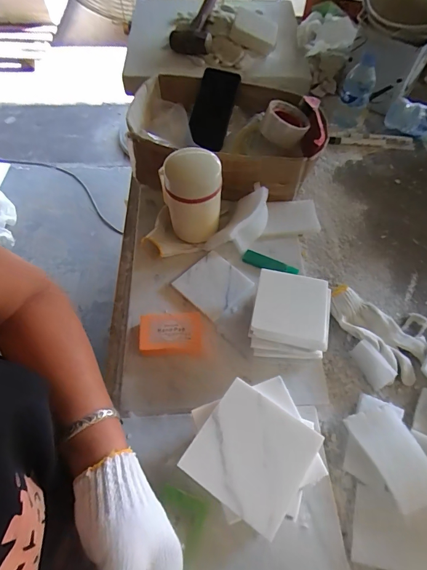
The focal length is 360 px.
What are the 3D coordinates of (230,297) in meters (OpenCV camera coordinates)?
(0.028, 0.020, 0.604)

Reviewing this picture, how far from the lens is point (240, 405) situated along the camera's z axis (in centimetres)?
35.4

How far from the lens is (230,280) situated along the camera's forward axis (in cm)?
62.0

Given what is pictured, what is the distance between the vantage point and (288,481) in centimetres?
32.4

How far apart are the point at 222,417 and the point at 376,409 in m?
0.273

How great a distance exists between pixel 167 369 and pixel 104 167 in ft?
4.786

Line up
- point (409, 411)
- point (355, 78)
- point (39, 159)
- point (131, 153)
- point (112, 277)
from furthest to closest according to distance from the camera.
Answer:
point (39, 159) > point (112, 277) > point (355, 78) > point (131, 153) > point (409, 411)

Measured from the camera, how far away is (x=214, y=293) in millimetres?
606

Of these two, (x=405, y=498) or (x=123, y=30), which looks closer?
(x=405, y=498)

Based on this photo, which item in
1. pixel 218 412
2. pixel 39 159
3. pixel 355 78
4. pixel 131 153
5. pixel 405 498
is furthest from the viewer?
pixel 39 159

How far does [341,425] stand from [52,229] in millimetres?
1500

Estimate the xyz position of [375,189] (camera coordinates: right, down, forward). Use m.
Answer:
(0.334, -0.196, 0.739)

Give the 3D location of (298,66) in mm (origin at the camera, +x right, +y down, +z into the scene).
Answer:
(201, -519, 852)

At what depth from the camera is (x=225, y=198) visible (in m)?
0.717

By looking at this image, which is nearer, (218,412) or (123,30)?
(218,412)

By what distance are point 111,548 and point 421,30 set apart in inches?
32.81

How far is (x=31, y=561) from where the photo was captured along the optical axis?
25.9 cm

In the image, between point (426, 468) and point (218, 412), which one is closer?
point (218, 412)

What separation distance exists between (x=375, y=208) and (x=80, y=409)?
2.131 feet

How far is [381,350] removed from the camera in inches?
20.95

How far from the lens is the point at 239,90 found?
0.725 meters

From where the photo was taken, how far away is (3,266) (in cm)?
34.2

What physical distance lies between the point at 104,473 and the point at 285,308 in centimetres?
31.7
